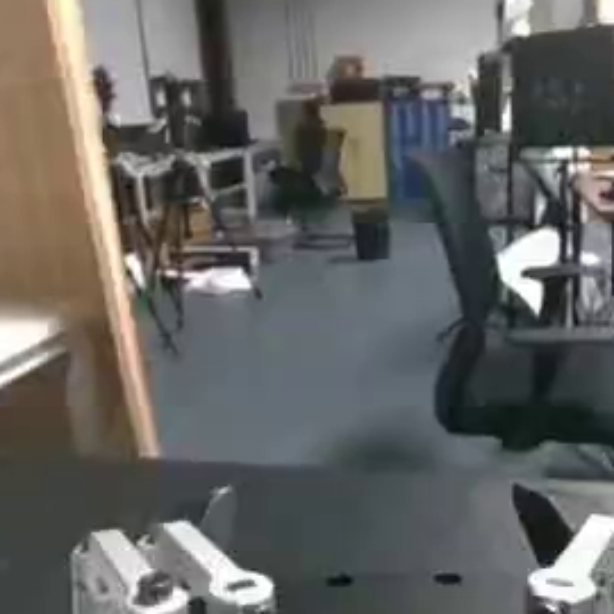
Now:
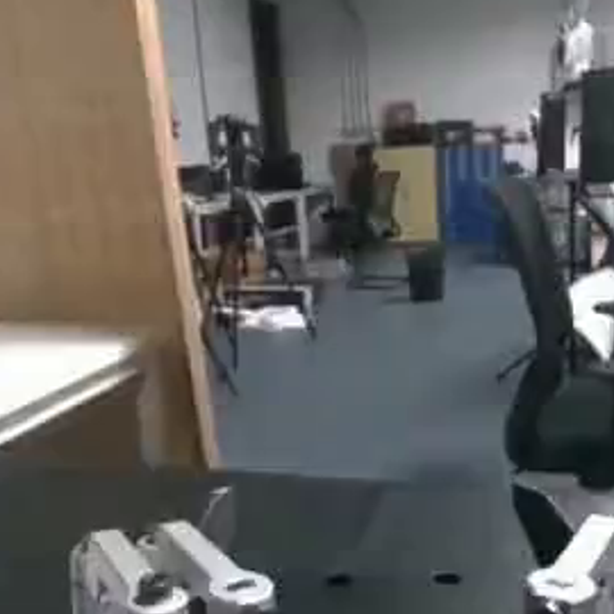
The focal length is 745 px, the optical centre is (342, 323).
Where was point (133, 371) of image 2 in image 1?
[60, 349]
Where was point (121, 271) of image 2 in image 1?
[47, 246]
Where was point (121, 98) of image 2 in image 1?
[40, 71]
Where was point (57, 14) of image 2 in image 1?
out of view
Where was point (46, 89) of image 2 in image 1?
out of view
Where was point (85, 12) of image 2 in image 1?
out of view
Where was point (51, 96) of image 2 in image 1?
out of view
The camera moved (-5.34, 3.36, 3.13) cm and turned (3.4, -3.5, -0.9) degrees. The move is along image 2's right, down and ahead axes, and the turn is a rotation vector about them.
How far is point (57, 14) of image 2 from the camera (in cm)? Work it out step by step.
In image 1: out of view, so can't triangulate
Estimated depth ≈ 143.7 cm
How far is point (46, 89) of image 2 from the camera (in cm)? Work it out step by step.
In image 1: out of view, so can't triangulate
Estimated depth ≈ 148.6 cm
